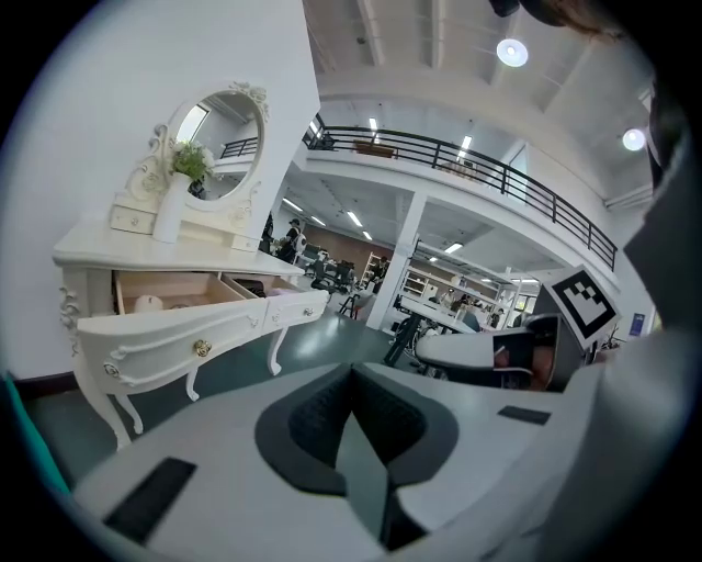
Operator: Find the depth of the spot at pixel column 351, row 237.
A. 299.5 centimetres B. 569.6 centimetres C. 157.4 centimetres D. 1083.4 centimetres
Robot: B. 569.6 centimetres
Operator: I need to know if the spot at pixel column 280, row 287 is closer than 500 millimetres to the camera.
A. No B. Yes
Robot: A. No
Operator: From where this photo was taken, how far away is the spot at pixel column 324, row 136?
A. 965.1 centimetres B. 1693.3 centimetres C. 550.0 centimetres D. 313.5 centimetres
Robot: D. 313.5 centimetres
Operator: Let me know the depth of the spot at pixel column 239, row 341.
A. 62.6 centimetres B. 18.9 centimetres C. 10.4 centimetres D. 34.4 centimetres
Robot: D. 34.4 centimetres
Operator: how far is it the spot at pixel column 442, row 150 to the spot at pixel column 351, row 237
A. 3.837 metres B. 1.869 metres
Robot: A. 3.837 metres
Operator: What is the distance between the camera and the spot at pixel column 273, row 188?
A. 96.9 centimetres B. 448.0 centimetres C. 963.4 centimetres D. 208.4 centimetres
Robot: A. 96.9 centimetres
